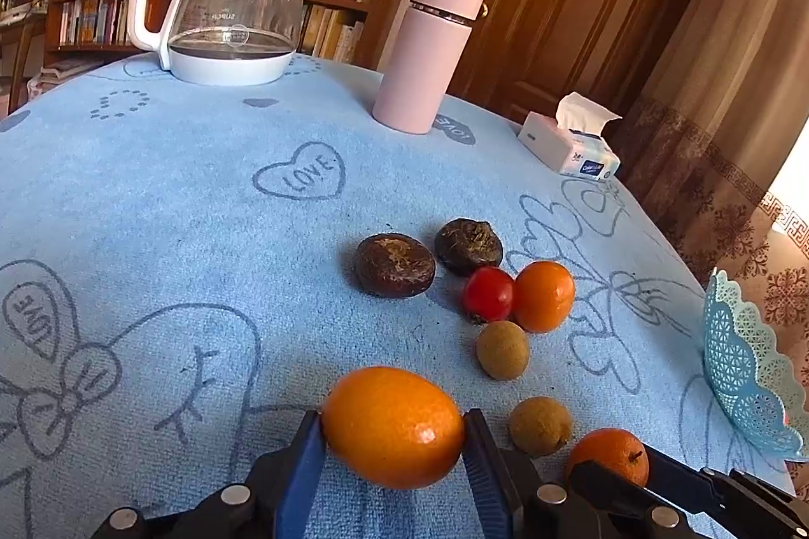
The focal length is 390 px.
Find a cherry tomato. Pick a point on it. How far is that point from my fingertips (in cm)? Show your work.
Where the fingertips would meet: at (392, 421), depth: about 13.1 cm
Cherry tomato: at (487, 297), depth: about 19.1 cm
Ahead = object depth - fingertip depth = 19.1 - 13.1 = 6.0 cm
Right of the fingertips: about 4.7 cm
Down from the fingertips: about -4.6 cm
Distance = sqrt(ahead^2 + right^2 + down^2) = sqrt(6.0^2 + 4.7^2 + (-4.6)^2) = 8.9 cm
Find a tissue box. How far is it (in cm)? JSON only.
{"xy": [564, 150], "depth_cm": 41.2}
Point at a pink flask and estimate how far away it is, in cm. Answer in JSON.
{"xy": [441, 13], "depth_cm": 26.2}
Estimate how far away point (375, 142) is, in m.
0.302
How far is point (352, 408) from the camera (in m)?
0.105
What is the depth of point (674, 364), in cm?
24.7
